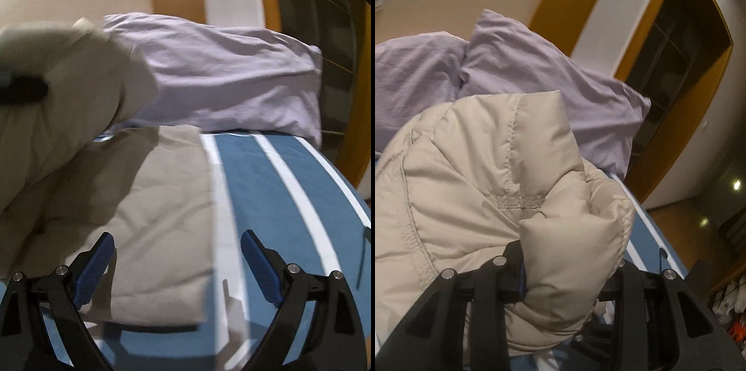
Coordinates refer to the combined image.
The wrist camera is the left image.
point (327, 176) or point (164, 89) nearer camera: Point (327, 176).
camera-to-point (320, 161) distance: 31.0 cm.
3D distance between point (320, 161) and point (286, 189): 16.7 cm.
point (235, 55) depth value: 33.6 cm.
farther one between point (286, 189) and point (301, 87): Point (301, 87).
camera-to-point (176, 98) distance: 35.8 cm.
